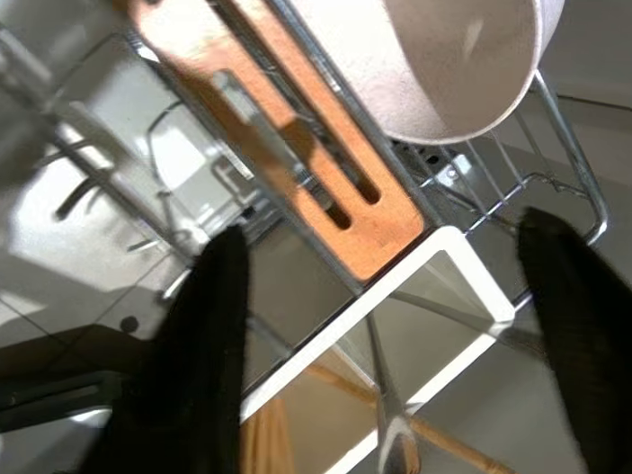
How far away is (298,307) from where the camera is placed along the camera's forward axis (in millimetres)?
292

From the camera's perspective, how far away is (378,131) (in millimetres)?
247

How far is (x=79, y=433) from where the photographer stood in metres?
0.623

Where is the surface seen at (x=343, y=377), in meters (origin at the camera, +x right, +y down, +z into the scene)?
(0.014, 0.073, 0.304)

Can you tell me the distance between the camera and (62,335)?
0.827 m

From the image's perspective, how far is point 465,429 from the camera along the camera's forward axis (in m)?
0.308

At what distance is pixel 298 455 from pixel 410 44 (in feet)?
0.686

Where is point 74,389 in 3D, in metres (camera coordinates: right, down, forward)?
(-0.268, 0.168, 0.651)

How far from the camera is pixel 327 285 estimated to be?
283 mm

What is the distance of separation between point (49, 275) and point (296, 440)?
0.611 metres

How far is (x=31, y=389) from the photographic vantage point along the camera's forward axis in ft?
2.166

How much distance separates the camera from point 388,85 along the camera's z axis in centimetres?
26.6
